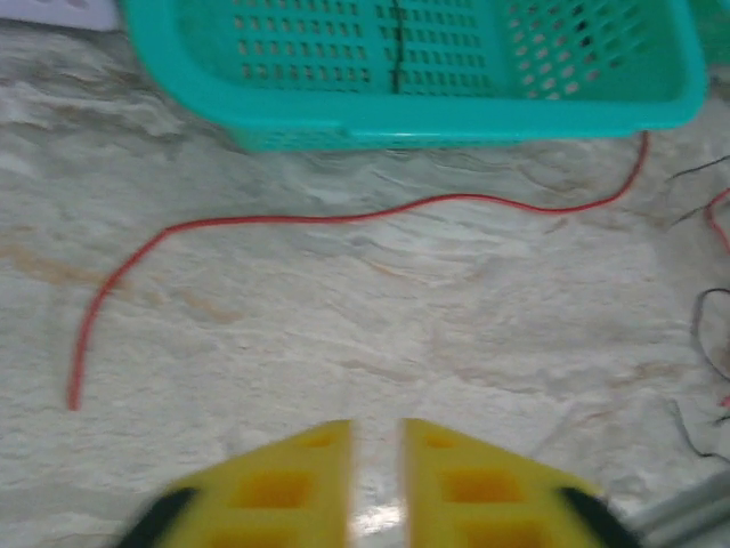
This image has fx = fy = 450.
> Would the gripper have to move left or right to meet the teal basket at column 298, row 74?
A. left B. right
A
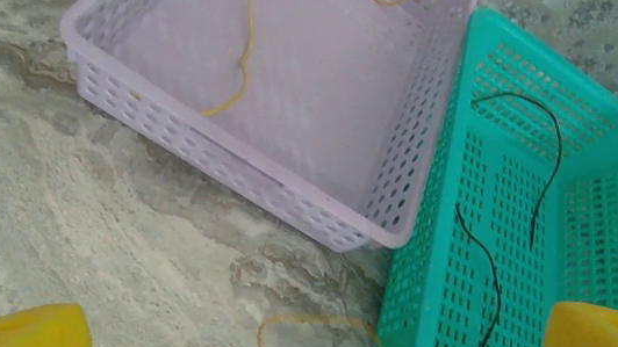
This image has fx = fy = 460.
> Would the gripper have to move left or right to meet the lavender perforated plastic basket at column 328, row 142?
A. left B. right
B
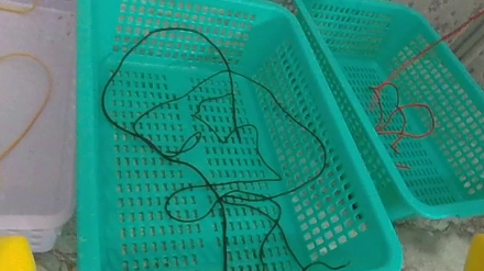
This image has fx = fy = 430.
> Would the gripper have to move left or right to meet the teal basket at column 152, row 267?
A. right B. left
B
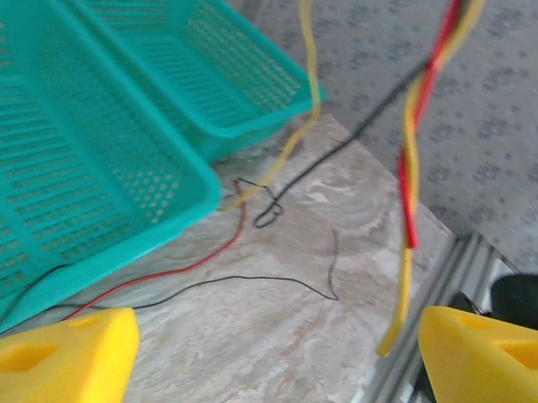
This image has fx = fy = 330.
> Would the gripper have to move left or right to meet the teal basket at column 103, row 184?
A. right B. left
B
